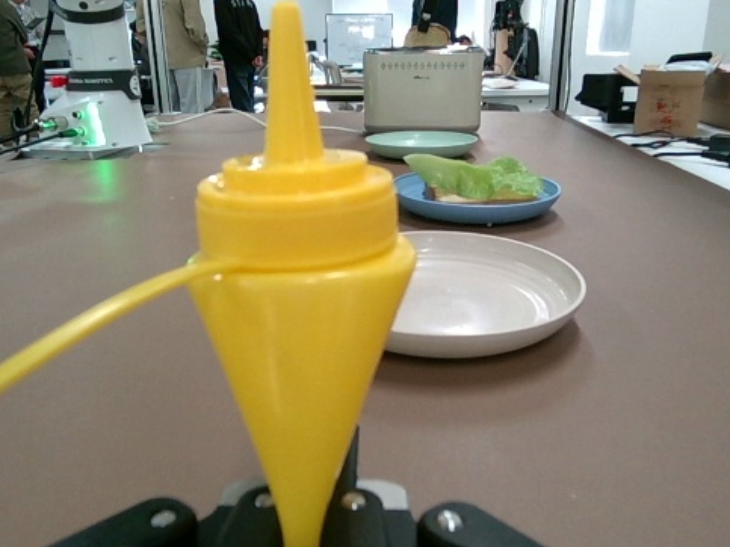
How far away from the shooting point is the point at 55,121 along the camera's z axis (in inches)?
41.03

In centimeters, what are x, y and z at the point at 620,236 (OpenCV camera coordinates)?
(25.7, -3.8, 58.5)

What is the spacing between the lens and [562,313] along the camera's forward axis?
35.3 centimetres

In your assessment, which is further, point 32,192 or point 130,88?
point 130,88

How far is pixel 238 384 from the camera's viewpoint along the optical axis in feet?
0.348

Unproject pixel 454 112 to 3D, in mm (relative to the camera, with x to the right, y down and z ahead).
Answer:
(186, -337, 1206)

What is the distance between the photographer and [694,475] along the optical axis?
26.2cm

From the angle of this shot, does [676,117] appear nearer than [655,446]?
No

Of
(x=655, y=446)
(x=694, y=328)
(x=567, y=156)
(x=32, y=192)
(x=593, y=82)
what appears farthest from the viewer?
(x=593, y=82)

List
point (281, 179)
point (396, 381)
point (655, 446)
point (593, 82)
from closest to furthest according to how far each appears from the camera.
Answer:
point (281, 179)
point (655, 446)
point (396, 381)
point (593, 82)

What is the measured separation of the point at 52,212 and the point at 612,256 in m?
0.619

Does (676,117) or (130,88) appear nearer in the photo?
(130,88)

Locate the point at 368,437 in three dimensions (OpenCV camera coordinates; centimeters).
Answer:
(0.2, 8.0, 28.9)

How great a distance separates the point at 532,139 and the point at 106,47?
836 mm

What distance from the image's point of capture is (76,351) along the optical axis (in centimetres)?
37.2

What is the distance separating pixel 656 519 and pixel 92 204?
685 mm

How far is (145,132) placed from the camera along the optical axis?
1.125 m

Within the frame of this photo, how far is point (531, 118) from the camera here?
1535mm

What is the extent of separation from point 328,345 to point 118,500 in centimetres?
19.7

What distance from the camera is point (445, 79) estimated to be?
117.8 cm

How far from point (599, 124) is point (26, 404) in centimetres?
147.2

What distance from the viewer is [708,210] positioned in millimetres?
676

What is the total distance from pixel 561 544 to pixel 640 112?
1.281 meters
